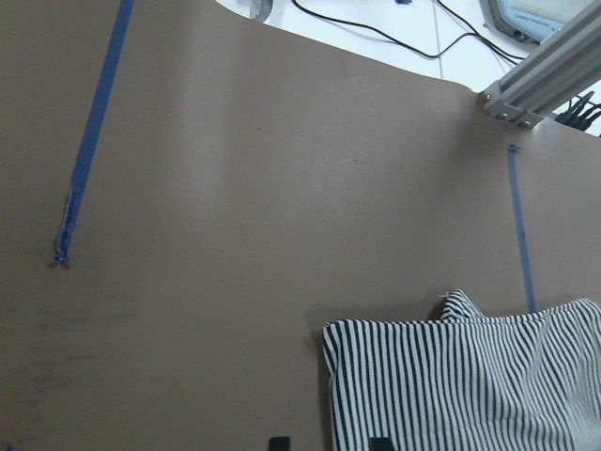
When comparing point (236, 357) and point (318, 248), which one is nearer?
point (236, 357)

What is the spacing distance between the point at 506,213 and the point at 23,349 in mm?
420

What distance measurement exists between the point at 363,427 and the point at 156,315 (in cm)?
16.3

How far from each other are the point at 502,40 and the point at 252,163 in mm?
600

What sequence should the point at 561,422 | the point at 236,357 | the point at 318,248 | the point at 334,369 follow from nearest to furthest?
the point at 236,357 → the point at 334,369 → the point at 318,248 → the point at 561,422

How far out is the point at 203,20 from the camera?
383mm

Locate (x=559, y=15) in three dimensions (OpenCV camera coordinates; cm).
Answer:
(46.5, -38.3, 78.2)

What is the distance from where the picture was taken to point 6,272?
0.263 meters

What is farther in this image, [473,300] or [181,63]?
[473,300]

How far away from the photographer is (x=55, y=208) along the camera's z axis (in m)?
0.286

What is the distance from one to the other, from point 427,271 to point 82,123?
0.974 ft

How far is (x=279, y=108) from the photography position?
380mm

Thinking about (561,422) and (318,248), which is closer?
(318,248)

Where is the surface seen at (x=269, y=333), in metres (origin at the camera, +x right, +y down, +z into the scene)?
(-0.023, 0.074, 0.309)

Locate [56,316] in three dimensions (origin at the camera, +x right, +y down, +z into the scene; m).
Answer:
(-0.148, 0.054, 0.265)

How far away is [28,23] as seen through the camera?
0.324 meters

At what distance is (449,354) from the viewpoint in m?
0.340

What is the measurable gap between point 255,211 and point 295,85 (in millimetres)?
133

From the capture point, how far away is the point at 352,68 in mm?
429

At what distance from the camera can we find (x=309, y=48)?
0.417 m

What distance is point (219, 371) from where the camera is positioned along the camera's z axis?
288mm

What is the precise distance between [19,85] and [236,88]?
0.158m

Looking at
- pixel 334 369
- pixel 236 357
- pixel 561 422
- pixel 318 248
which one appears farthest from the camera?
pixel 561 422
